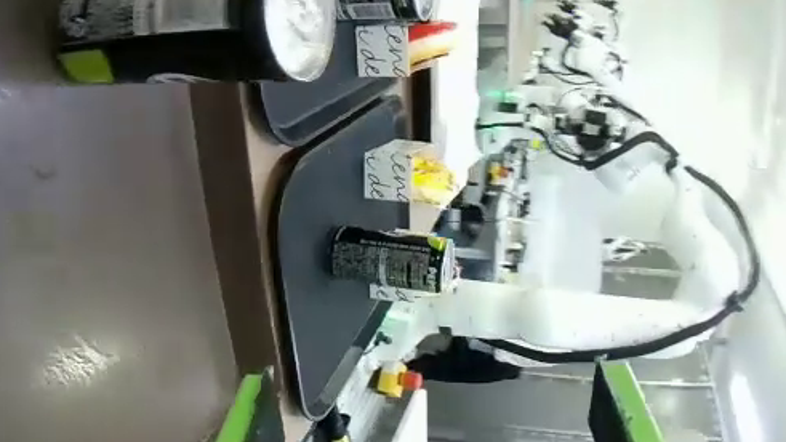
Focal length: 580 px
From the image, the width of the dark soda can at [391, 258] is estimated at 4.9 centimetres.
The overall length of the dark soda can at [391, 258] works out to 11.8 centimetres.
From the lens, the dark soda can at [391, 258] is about 52.1 centimetres away.
